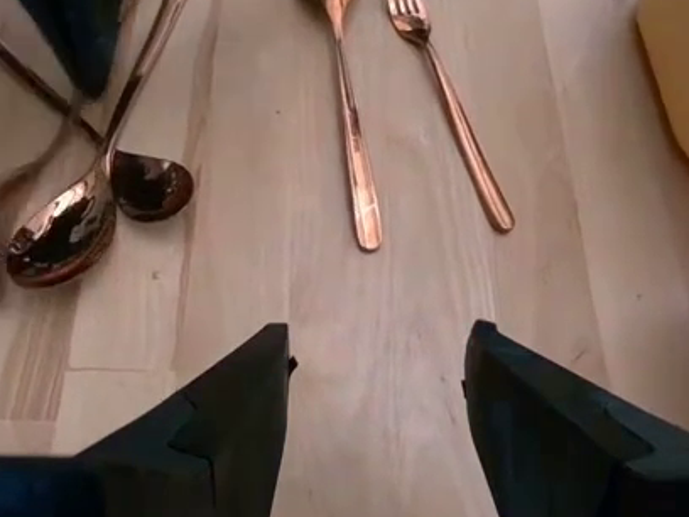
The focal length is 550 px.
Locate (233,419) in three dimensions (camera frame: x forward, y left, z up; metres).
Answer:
(0.065, 0.013, -0.019)

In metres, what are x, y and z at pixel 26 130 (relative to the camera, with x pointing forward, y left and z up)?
(0.269, 0.162, 0.065)

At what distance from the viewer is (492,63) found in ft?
1.003

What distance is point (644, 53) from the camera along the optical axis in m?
0.317

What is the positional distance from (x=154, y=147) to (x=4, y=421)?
14.0cm

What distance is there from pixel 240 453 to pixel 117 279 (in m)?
0.199

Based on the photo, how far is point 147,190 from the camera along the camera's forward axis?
247mm

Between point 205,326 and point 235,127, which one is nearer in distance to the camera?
point 205,326

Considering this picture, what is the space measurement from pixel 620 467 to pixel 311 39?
0.946ft

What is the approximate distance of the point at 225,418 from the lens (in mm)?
66

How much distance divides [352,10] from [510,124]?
11.3 centimetres

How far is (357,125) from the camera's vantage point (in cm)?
28.2

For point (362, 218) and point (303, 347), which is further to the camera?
point (362, 218)

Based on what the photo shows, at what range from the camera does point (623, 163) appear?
0.942 ft

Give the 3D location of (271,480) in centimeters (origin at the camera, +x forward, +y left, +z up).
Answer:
(8.8, 1.2, -3.6)

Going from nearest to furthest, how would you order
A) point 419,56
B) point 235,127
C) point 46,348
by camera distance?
point 46,348 < point 235,127 < point 419,56

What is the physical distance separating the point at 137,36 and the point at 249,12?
0.064 m

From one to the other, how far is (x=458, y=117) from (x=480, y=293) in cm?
9.7

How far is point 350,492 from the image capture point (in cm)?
21.8

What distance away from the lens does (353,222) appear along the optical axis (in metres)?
0.263

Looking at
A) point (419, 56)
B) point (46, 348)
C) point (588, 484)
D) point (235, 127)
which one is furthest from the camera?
point (419, 56)

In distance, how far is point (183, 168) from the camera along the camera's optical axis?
255 mm

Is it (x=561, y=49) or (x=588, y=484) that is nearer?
(x=588, y=484)
